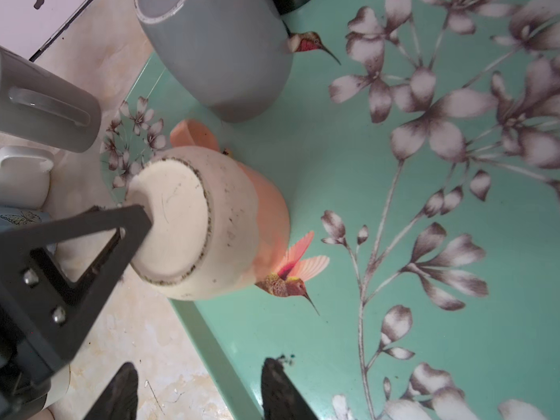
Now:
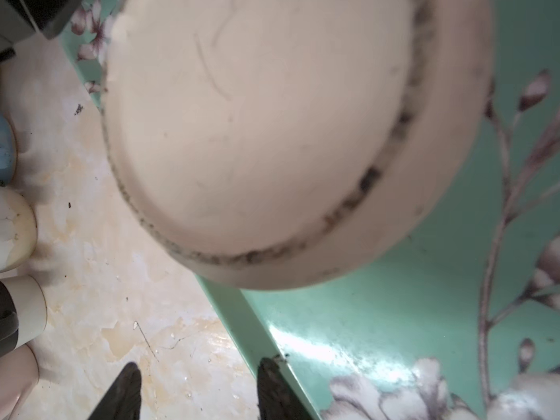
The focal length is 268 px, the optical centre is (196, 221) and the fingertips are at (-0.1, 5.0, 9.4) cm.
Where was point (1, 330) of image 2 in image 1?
[38, 390]
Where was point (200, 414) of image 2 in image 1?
out of view
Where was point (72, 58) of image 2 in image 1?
[108, 186]
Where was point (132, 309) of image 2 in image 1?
[144, 370]
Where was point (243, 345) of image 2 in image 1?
[226, 394]
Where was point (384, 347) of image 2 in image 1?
[314, 389]
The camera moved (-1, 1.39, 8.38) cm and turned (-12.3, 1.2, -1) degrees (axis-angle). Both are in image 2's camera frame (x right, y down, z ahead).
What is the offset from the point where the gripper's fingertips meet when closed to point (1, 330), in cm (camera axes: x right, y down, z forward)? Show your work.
In image 1: (38, 390)
Lens distortion: small
Corrected for the turn = (38, 390) rotated by (12.3, -1.2, 1) degrees = (44, 317)
Disparity in x = 44 − 1 = 43 px
Pixels from centre = 44 − 196 = -152 px
Depth = (focal length × move right − pixels from centre × move ahead) ÷ disparity = (268 × (-1) − (-152) × 8.38) ÷ 43 = (-268 − (-1273.76)) ÷ 43 = 1005.76 ÷ 43 = 23.4 cm
Right of the camera ≈ -17.1 cm
Down from the camera ≈ 8.9 cm
From the fingertips = (right, down, depth) − fingertips = (-17.1, 8.9, 23.4) − (-0.1, 5.0, 9.4) = (-17.0, 3.9, 14.0) cm
Between the fingers? no
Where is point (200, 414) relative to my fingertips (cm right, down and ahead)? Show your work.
In image 1: out of view, so can't triangulate
Depth by eye ≈ 19.4 cm
Right of the camera ≈ 0.3 cm
Down from the camera ≈ 13.1 cm
From the fingertips = (right, down, depth) − fingertips = (0.3, 13.1, 19.4) − (-0.1, 5.0, 9.4) = (0.4, 8.1, 10.0) cm
Between the fingers? no
